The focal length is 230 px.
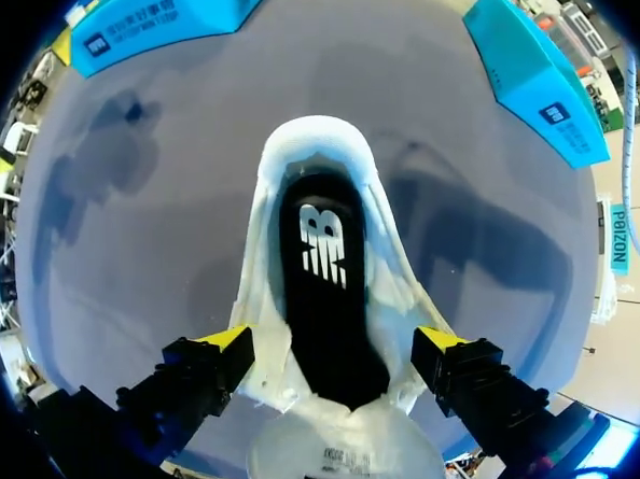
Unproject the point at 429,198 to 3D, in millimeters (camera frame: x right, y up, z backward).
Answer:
(111, 43, -211)

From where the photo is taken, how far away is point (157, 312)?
0.177 metres

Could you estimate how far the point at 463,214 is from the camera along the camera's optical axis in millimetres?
215

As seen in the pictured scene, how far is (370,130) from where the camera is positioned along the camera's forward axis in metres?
0.206

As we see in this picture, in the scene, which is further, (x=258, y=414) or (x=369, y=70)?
(x=369, y=70)

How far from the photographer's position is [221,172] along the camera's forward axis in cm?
18.9

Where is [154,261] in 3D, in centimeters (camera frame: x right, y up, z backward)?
(-16.3, -1.9, -17.8)

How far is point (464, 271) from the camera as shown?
0.214 meters

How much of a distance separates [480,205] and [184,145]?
33.2 centimetres

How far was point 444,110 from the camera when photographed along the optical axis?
0.218 m

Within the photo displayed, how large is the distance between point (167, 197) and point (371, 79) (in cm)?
25.1

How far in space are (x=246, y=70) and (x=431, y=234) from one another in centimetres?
27.1

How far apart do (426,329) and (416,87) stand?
27.1 cm

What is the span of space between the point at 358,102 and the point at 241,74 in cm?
13.4

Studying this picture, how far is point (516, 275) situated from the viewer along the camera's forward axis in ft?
0.739

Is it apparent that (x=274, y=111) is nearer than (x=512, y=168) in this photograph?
Yes

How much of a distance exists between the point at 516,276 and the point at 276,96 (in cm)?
37.6

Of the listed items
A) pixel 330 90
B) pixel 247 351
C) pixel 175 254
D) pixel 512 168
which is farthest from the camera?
pixel 512 168

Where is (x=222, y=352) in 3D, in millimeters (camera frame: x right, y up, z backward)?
(-38, -43, -74)

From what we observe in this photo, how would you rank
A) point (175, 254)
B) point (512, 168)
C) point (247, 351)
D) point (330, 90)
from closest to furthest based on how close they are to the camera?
point (247, 351)
point (175, 254)
point (330, 90)
point (512, 168)

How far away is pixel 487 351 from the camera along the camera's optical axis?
0.197 ft

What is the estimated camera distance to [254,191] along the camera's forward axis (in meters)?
0.192

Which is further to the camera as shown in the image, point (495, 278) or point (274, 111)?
point (495, 278)
